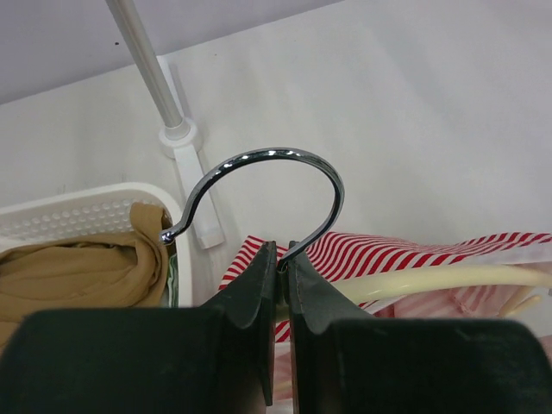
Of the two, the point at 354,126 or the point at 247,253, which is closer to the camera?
the point at 247,253

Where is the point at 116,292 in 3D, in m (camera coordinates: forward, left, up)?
(0.315, 0.154, -0.080)

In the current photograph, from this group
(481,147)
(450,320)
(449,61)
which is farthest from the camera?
(449,61)

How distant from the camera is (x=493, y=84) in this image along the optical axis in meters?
0.481

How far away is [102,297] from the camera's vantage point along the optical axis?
12.28 inches

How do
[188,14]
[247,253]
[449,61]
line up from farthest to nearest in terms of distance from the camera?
[188,14] > [449,61] > [247,253]

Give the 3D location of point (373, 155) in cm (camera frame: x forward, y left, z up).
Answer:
(44.2, -12.3, 6.8)

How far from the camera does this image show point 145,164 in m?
0.479

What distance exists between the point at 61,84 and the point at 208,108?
0.301 metres

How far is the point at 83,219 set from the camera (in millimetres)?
378

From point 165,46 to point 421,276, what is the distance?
613 mm

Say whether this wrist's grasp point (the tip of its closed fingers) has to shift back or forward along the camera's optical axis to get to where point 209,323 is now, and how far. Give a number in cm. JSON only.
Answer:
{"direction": "back", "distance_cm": 11.6}

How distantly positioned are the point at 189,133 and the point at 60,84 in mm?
326

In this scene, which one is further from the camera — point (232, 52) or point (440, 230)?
point (232, 52)

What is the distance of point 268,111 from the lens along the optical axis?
0.503 metres

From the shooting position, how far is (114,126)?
0.527m

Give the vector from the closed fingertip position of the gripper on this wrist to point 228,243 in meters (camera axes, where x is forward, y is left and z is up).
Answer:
(0.254, 0.062, -0.024)

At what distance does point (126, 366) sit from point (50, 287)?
1.193ft

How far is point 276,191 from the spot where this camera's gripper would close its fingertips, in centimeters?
28.5

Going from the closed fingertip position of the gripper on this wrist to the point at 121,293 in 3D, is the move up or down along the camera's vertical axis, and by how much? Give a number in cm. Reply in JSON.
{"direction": "down", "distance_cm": 6.2}

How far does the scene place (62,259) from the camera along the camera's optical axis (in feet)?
1.135

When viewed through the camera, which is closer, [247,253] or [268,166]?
[247,253]

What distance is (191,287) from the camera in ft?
0.959

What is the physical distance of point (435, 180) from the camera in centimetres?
41.2

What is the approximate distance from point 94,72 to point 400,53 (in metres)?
0.532

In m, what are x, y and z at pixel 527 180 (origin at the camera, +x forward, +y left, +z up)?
(0.398, -0.295, 0.032)

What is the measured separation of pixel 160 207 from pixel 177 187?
4.18 inches
